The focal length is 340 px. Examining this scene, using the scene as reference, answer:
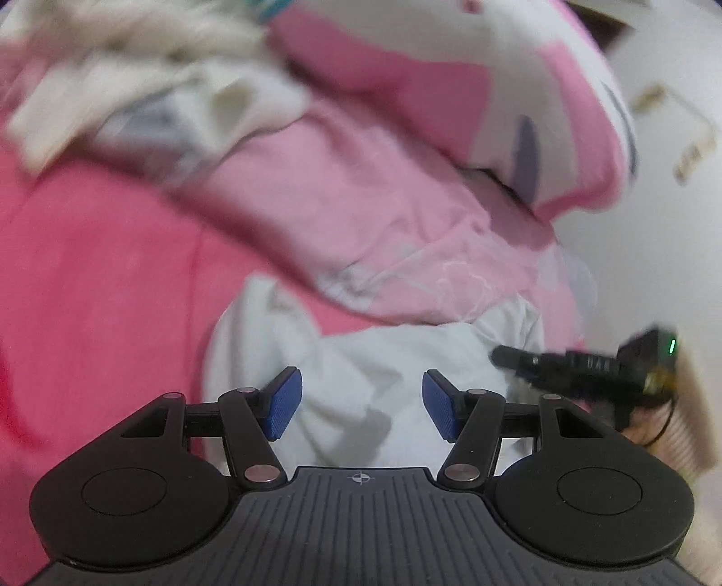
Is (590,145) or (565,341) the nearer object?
(590,145)

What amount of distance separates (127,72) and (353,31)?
0.23 metres

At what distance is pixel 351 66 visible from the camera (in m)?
0.32

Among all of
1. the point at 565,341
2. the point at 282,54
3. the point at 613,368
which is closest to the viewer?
the point at 613,368

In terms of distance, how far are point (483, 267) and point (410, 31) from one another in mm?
277

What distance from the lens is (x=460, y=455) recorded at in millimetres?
68

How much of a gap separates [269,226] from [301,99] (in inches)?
5.27

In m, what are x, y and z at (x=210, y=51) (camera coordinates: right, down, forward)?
(-0.126, -0.203, 0.203)

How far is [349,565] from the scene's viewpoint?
3.8cm

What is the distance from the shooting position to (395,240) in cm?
28.5

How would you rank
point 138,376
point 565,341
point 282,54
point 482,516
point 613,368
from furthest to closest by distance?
1. point 565,341
2. point 282,54
3. point 613,368
4. point 138,376
5. point 482,516

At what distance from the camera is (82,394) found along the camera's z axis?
0.343ft

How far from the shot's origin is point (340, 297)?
24.7 centimetres

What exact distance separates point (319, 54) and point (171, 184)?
232 mm

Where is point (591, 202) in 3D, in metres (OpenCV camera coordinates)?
(0.382, -0.156, 0.451)

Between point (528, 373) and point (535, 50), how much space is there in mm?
353

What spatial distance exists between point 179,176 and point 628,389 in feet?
1.28

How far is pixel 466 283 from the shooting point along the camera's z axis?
0.33 meters

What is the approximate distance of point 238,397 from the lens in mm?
99

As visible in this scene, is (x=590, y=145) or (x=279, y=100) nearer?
(x=279, y=100)

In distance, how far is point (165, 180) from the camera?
197 mm

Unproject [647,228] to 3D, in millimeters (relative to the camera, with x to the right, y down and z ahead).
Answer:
(1275, -300, 1077)

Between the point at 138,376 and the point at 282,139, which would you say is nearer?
the point at 138,376
